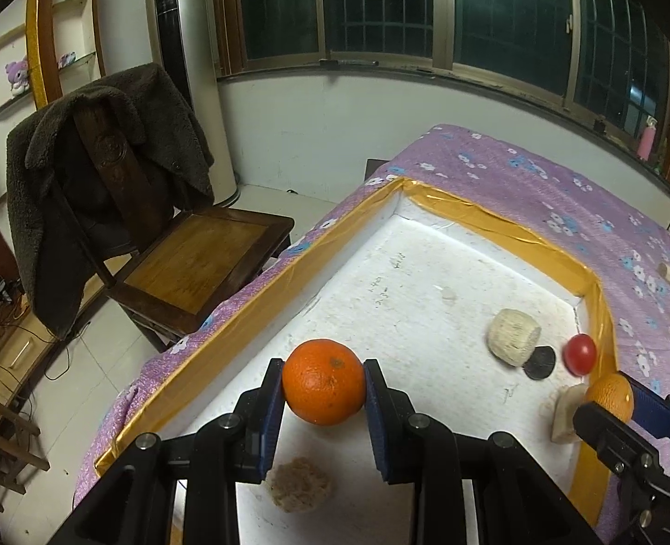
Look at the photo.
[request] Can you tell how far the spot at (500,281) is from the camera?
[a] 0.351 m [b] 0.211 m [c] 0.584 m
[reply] b
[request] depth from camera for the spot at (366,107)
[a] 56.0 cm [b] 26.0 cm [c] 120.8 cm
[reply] c
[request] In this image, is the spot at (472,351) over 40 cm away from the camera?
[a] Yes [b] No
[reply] b
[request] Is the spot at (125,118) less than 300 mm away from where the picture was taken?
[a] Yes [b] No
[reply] b
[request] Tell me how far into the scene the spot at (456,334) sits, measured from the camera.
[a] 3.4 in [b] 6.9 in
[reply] b
